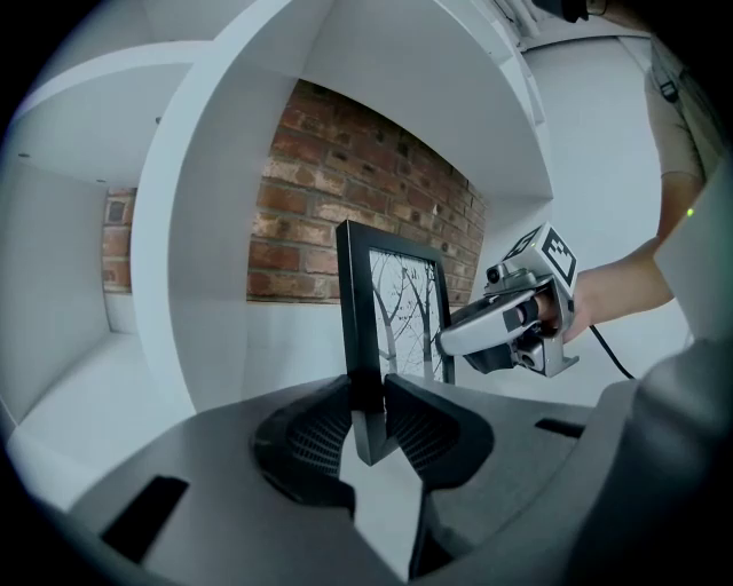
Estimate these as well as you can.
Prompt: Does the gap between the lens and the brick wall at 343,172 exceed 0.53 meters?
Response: No.

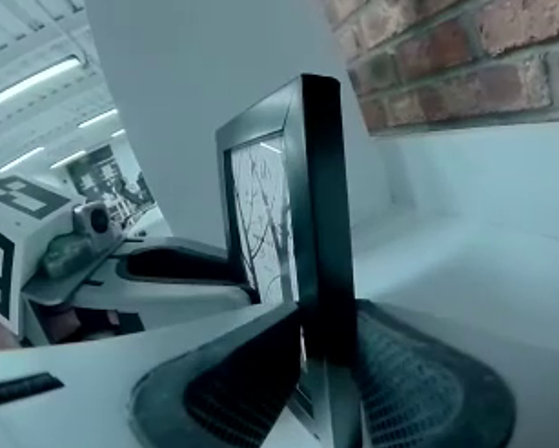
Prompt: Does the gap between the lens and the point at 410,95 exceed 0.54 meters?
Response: No.

